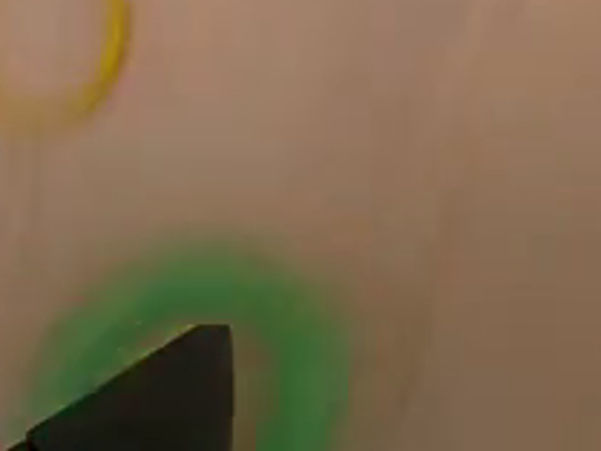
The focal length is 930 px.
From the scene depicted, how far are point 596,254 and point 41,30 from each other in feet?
0.277

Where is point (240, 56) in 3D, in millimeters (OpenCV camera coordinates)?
(-8, -24, 131)

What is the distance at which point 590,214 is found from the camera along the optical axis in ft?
0.415

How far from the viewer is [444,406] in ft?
0.428

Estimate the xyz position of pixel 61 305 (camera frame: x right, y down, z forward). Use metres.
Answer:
(-0.034, 0.012, 0.136)

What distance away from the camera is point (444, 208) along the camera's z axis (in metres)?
0.129

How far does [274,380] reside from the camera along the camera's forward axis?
13.3 cm

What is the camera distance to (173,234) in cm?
13.4

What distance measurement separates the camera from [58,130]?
0.135m

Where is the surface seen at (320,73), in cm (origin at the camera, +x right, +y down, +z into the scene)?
(0.3, -2.1, 13.0)

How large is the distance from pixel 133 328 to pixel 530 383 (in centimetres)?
5.7

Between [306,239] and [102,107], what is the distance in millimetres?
35

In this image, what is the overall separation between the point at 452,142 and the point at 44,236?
0.060 meters

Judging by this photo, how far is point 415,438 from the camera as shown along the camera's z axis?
0.131 meters

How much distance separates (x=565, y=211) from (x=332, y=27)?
41 millimetres

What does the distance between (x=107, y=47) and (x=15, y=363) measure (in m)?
0.048

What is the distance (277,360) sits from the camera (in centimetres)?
13.3

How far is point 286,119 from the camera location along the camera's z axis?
13.1cm
